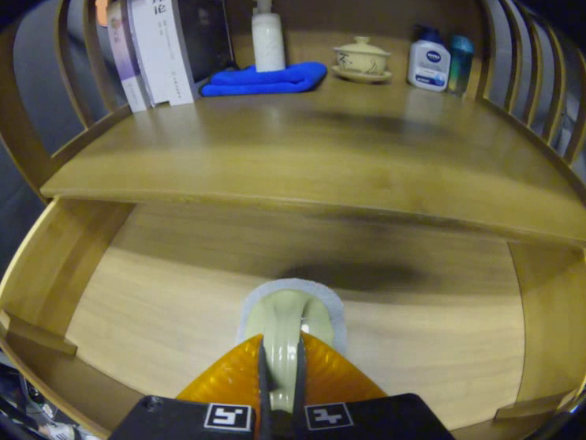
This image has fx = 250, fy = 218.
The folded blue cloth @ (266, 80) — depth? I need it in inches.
10
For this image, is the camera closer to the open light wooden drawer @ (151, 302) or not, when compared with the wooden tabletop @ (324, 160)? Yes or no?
no
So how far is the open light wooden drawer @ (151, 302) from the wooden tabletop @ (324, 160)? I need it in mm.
220
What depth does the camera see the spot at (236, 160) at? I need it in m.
0.15
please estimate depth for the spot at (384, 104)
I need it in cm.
23
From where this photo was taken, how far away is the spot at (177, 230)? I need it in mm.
286
